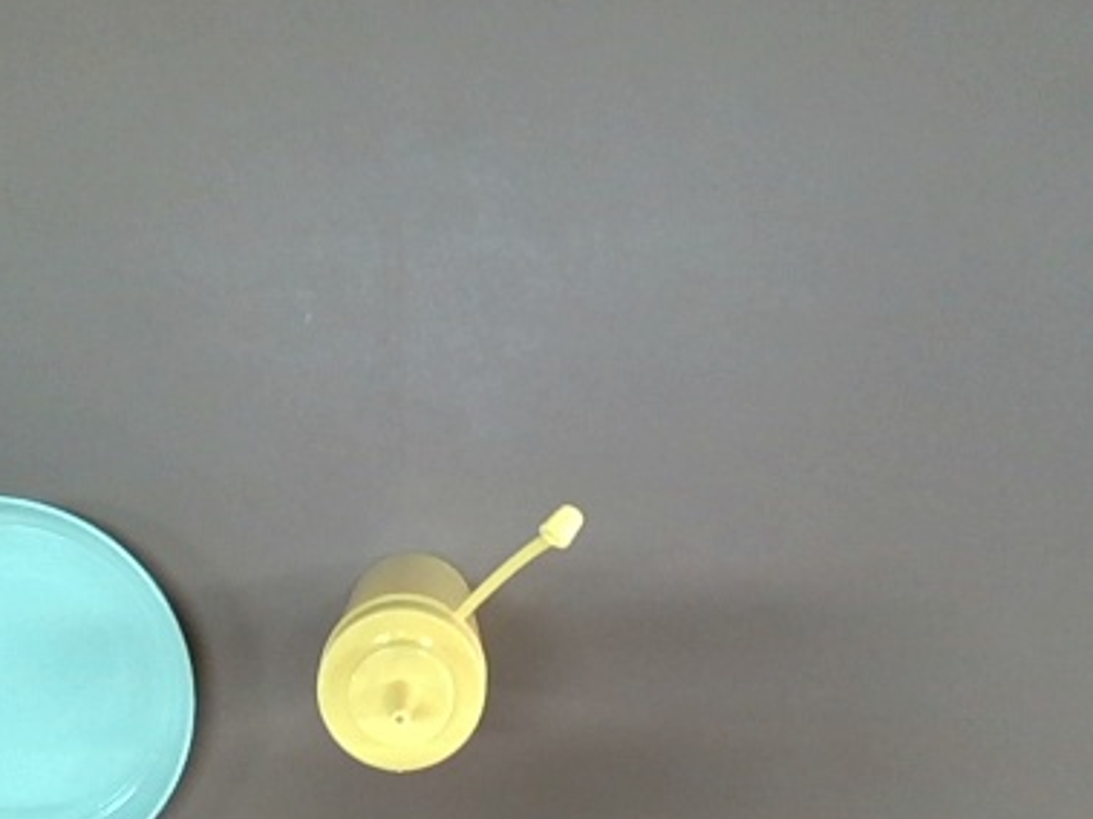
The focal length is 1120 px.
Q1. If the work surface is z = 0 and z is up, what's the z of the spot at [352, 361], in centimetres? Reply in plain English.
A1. Its height is 0.0 centimetres.

